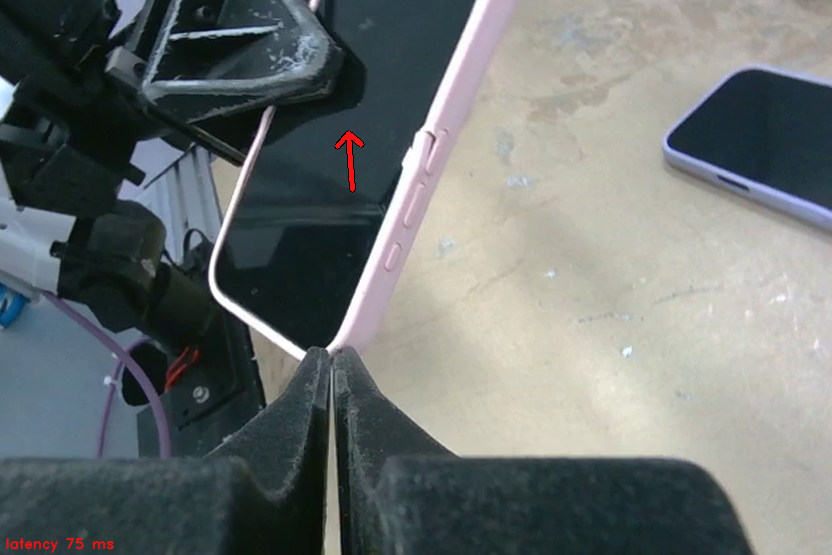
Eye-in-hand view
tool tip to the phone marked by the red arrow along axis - 0.06 m
